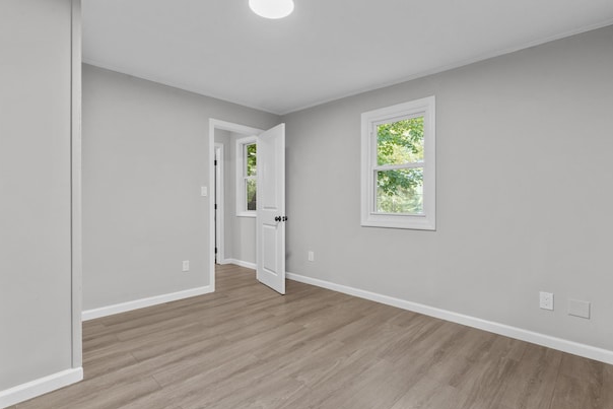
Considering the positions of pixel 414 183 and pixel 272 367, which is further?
pixel 414 183

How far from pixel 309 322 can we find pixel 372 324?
0.58 m

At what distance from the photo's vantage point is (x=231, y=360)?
223cm

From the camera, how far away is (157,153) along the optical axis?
3.41 metres

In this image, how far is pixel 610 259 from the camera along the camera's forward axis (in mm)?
2193

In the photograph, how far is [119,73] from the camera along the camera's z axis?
123 inches

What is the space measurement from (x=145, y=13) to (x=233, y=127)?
6.30 feet

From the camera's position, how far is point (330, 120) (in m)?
4.01

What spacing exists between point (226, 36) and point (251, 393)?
98.1 inches

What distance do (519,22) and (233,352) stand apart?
3129mm

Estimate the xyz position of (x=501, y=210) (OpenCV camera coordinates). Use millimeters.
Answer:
(1654, 50, 2665)

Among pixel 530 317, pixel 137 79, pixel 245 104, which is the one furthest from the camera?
pixel 245 104

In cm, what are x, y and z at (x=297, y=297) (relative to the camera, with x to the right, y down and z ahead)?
(-10, 107, 367)

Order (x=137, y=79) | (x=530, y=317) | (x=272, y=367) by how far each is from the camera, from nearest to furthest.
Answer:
1. (x=272, y=367)
2. (x=530, y=317)
3. (x=137, y=79)

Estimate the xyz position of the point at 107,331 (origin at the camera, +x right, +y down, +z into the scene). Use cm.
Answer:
(-167, 106, 271)

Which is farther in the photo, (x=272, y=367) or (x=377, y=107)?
(x=377, y=107)

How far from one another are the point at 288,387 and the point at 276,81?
9.31ft

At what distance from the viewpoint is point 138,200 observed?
3285 millimetres

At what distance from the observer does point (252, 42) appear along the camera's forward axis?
255 centimetres

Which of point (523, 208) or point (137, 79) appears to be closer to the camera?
point (523, 208)

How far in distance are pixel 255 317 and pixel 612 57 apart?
3474 millimetres

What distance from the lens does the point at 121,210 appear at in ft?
10.4

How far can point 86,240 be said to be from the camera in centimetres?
297
